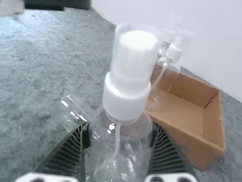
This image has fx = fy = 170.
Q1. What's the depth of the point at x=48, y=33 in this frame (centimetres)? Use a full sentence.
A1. The point at x=48, y=33 is at a depth of 40.6 centimetres.

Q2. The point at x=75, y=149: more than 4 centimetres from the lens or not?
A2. Yep

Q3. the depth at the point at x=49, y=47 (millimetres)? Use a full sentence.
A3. The point at x=49, y=47 lies at roughly 365 millimetres from the camera.

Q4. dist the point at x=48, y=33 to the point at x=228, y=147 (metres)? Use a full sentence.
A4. The Euclidean distance from the point at x=48, y=33 to the point at x=228, y=147 measures 0.424 metres.

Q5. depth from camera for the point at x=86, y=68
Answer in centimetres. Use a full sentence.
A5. The point at x=86, y=68 lies at roughly 33.7 centimetres from the camera.

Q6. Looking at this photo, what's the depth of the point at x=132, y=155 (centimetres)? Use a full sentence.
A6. The distance between the lens and the point at x=132, y=155 is 10.8 centimetres.

